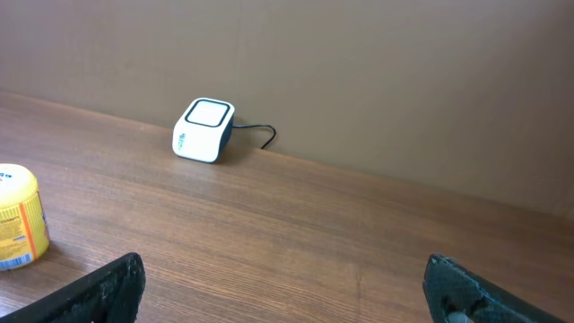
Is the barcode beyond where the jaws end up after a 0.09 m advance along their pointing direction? yes
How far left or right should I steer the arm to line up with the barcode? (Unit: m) 0.260 m left
